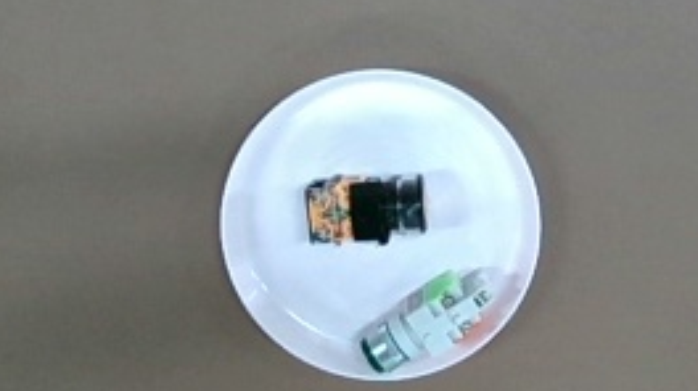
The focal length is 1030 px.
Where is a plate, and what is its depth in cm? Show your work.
Pixel: (310, 294)
Endpoints: (269, 113), (494, 337)
Apparent size = √((494 - 269)² + (337 - 113)²) = 317 px
True size ≈ 18.3 cm
Distance = focal length · true size / apparent size = 1030 · 18.3 / 317 = 59.5 cm
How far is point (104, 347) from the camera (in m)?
0.620
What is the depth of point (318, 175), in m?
0.602
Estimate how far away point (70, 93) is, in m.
0.598
